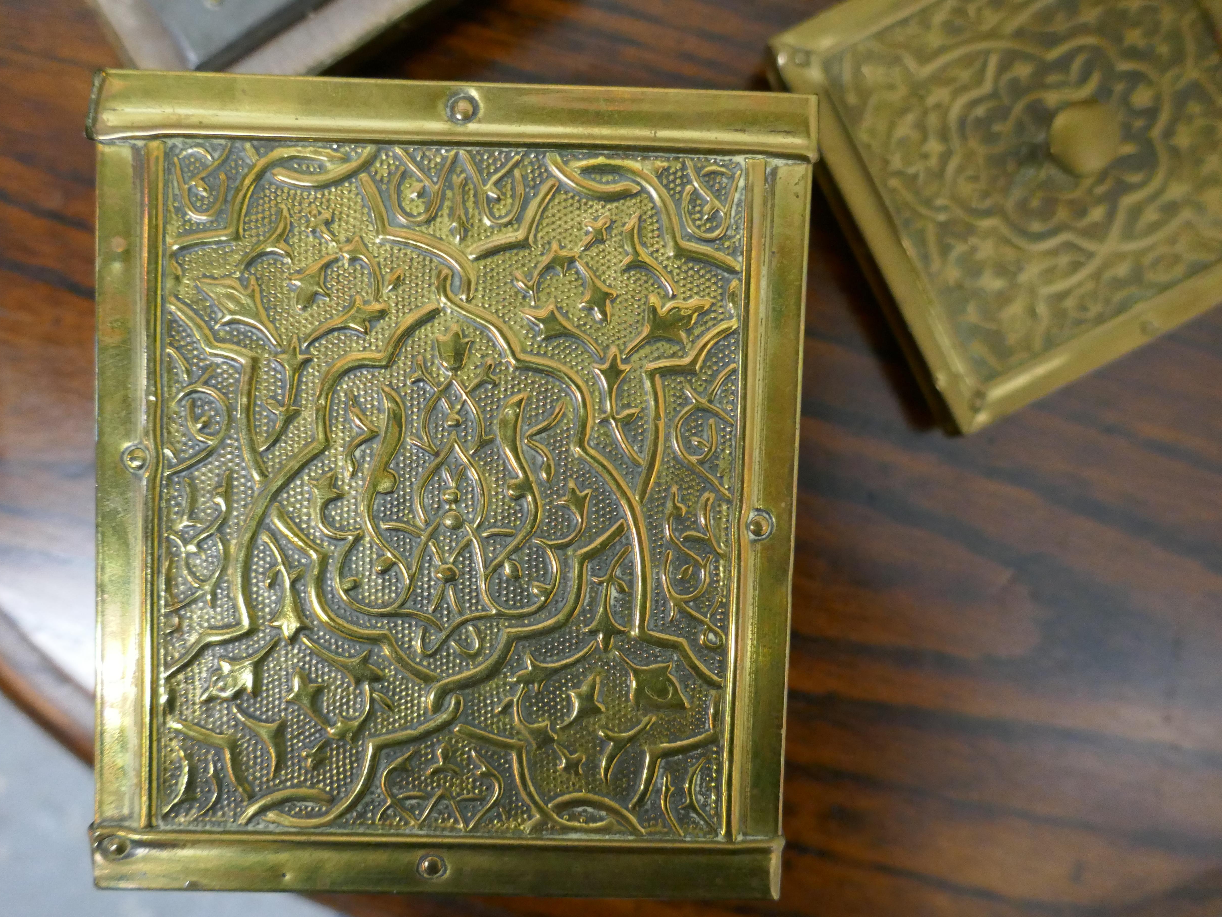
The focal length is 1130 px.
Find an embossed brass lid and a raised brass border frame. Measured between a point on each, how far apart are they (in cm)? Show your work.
Embossed brass lid: at (448, 484), depth: about 18.4 cm
Raised brass border frame: at (132, 484), depth: about 18.3 cm
Difference in the image plane: about 5.1 cm
Depth difference = 18.4 - 18.3 = 0.1 cm
Straight-line distance = sqrt(difference in the image plane^2 + depth difference^2) = sqrt(5.1^2 + 0.1^2) = 5.1 cm
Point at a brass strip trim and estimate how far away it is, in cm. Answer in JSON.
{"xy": [430, 114], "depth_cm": 18.2}
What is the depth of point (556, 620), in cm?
18.5
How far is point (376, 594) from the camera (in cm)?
18.5
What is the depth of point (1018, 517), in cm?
21.8
